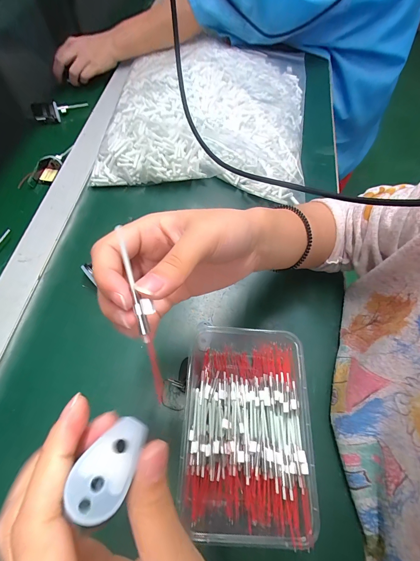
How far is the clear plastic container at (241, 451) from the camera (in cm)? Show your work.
Edge pixels: (249, 329), (249, 545)
Actual size ≈ 21.2 cm
Apparent size = 545 - 329 = 216 px
Focal length ≈ 270 px
Depth = focal length × actual size / apparent size = 270 × 21.2 / 216 = 26.5 cm
